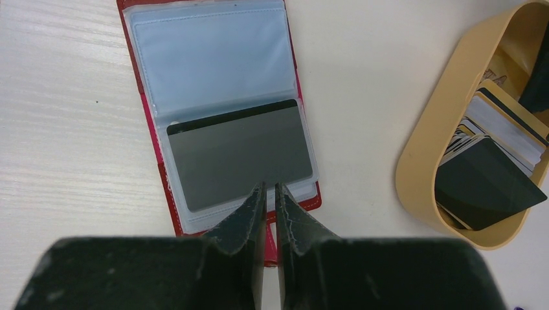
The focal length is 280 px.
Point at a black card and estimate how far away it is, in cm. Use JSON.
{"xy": [485, 190], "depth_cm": 20.3}
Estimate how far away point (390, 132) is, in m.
0.224
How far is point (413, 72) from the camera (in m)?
0.227
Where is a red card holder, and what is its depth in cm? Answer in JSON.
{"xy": [311, 203], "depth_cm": 20.5}
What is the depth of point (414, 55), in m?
0.226
